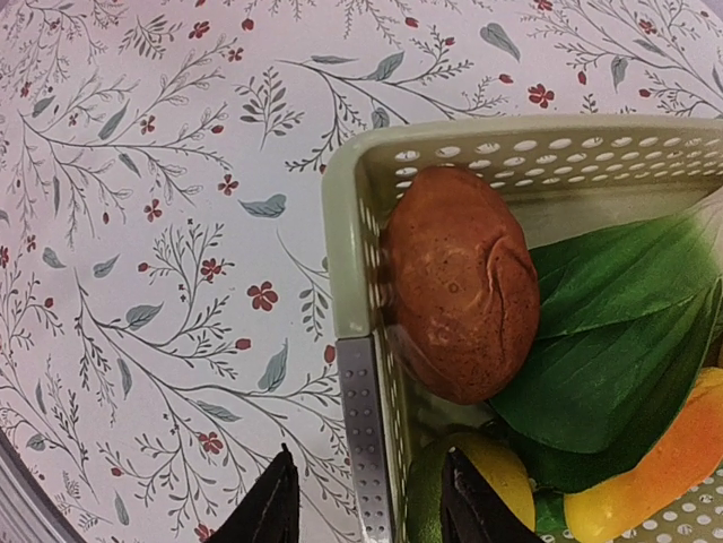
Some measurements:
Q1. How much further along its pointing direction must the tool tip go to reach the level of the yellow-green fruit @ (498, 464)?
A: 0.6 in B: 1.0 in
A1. B: 1.0 in

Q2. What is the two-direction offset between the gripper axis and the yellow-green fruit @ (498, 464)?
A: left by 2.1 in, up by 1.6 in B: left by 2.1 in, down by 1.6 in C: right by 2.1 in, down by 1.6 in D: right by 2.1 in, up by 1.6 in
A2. C: right by 2.1 in, down by 1.6 in

